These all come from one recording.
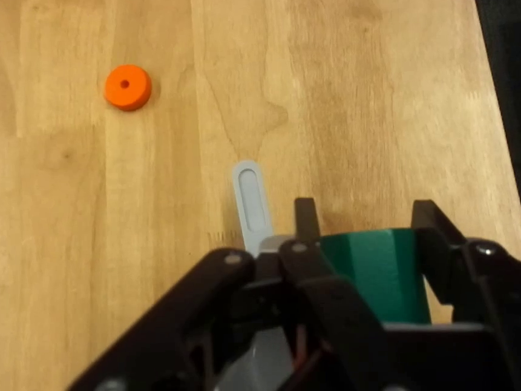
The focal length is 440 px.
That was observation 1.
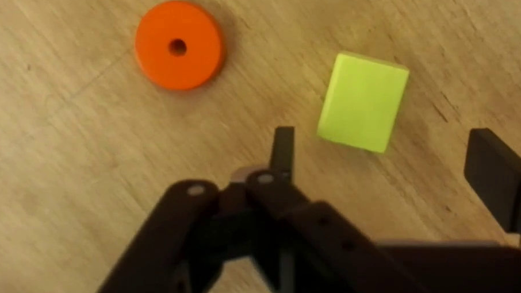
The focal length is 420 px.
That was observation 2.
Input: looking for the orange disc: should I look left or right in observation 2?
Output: left
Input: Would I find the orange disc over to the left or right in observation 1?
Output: left
